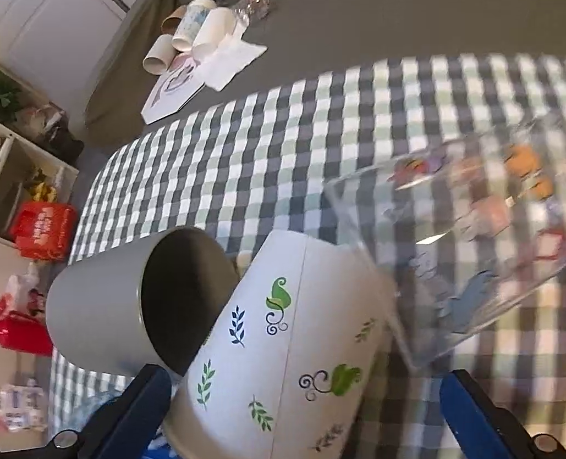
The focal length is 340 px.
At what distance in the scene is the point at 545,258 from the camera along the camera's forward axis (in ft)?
0.26

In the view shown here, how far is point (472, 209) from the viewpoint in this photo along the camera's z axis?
0.272 ft

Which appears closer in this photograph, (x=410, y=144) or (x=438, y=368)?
(x=438, y=368)

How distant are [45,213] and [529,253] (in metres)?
1.57

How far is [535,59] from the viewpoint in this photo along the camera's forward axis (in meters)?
0.15

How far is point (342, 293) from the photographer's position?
0.335ft

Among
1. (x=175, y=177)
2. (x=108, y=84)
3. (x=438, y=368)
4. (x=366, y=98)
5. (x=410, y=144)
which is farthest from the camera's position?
(x=108, y=84)

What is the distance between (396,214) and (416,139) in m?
0.10

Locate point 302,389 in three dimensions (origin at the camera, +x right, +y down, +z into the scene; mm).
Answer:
(5, 45, 89)

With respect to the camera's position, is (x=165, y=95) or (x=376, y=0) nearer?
(x=376, y=0)

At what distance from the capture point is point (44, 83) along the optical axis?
1324 mm

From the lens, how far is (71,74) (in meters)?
1.29

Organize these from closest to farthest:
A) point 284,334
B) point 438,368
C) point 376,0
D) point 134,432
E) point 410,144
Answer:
point 134,432
point 284,334
point 438,368
point 410,144
point 376,0

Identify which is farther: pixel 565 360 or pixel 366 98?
pixel 366 98

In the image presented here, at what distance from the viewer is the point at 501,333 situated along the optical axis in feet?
0.37

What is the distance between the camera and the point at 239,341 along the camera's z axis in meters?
0.10

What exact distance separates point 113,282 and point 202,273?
0.06 metres

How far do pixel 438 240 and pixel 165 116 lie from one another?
2.364 feet

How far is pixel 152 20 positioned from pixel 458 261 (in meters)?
1.01

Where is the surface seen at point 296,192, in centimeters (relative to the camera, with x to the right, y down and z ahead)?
(0.7, -2.1, 18.7)

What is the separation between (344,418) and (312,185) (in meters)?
0.12

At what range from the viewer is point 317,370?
9.2cm

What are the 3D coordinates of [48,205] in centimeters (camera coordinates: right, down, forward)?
(-101.7, -13.8, 121.9)
